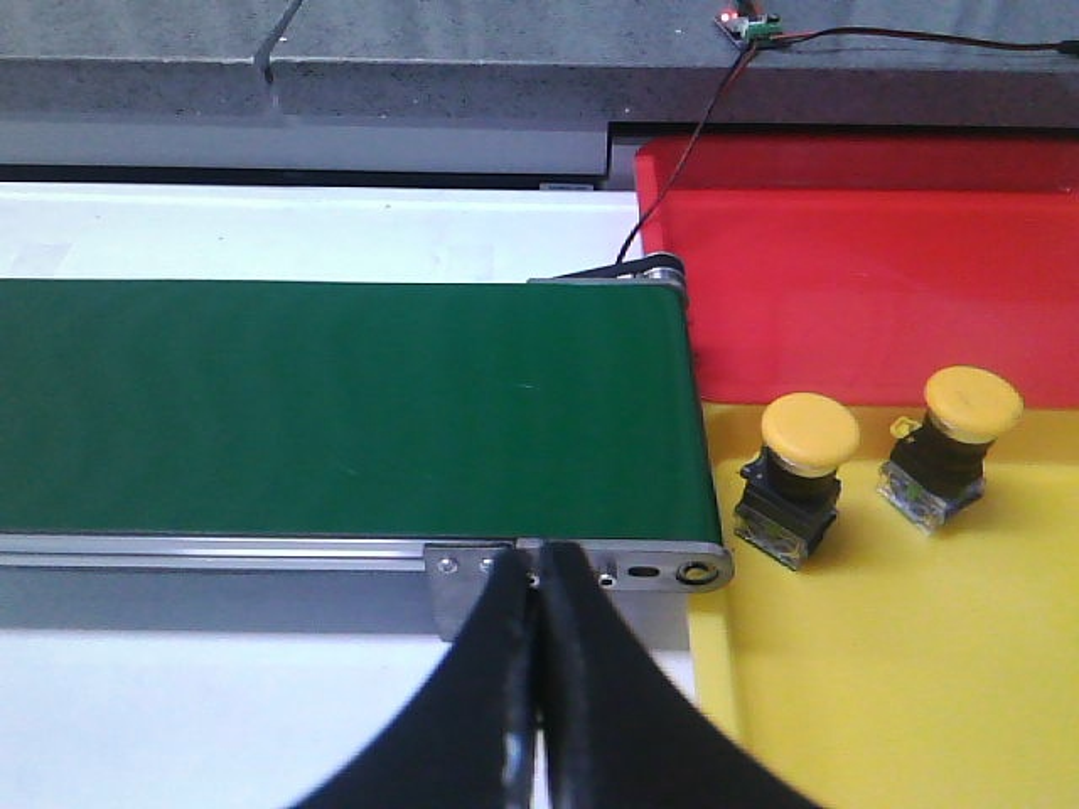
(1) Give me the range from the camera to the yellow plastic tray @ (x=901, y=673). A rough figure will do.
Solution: around 34 cm
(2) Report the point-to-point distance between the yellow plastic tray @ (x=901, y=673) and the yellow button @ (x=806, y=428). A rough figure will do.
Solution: around 11 cm
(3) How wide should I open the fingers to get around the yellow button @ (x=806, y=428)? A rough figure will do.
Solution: around 4 cm
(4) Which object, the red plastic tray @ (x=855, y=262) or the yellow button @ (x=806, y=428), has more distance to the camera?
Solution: the red plastic tray
